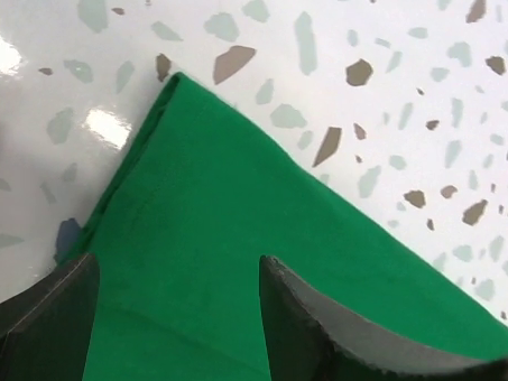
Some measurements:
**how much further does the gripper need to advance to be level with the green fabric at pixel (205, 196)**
6.3 cm.

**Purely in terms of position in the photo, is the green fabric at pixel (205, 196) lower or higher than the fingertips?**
Higher.

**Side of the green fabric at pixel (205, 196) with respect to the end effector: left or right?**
Right.

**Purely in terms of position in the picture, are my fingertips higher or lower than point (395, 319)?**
Higher.

